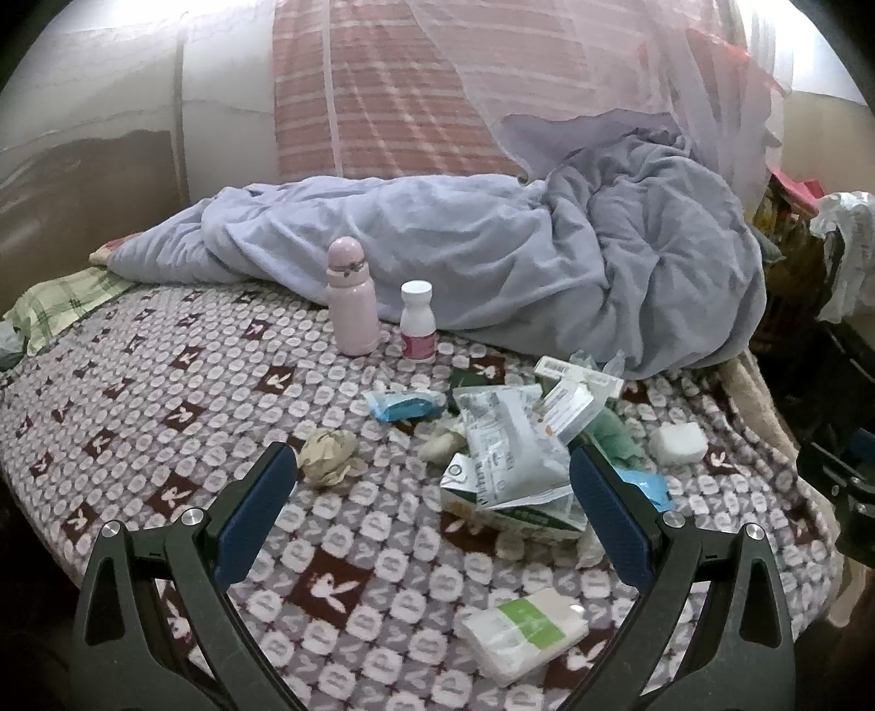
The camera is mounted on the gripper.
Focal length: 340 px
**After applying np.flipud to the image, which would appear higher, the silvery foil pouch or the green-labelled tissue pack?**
the green-labelled tissue pack

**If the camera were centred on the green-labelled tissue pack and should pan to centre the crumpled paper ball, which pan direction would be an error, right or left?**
right

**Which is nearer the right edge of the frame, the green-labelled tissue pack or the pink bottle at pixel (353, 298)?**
the green-labelled tissue pack

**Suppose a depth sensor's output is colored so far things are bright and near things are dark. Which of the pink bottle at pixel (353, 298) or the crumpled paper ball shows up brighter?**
the pink bottle

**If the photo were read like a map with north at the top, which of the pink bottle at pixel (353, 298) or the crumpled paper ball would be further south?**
the crumpled paper ball

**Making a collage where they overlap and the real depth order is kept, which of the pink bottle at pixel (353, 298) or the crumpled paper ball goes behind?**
the pink bottle

